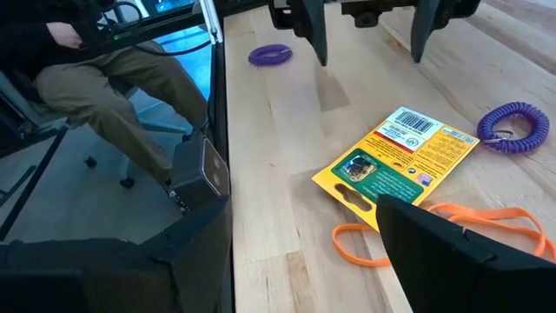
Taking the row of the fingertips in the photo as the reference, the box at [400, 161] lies above it.
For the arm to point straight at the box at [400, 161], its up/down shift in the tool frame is 0.026 m down.
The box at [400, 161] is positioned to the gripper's right.
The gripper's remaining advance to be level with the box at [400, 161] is 0.110 m.
